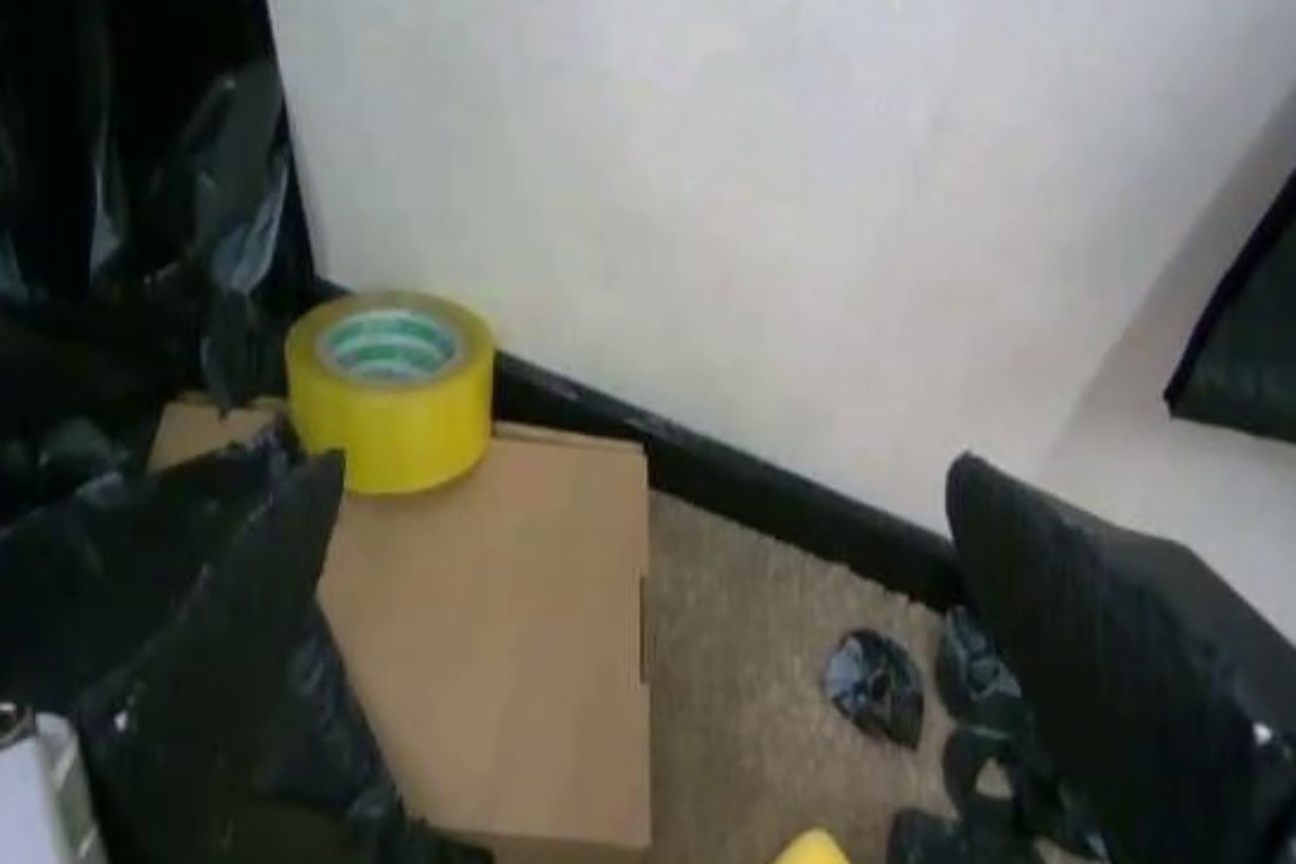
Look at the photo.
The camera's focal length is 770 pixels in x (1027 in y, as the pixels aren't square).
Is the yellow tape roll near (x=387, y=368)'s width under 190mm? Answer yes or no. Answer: Yes
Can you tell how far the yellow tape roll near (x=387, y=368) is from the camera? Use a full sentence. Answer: The camera sees the yellow tape roll near (x=387, y=368) at a depth of 455mm.
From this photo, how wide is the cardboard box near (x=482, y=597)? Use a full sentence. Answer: The estimated width of the cardboard box near (x=482, y=597) is 162mm.
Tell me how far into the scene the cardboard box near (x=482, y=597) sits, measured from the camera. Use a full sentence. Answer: The cardboard box near (x=482, y=597) sits 430mm from the camera.
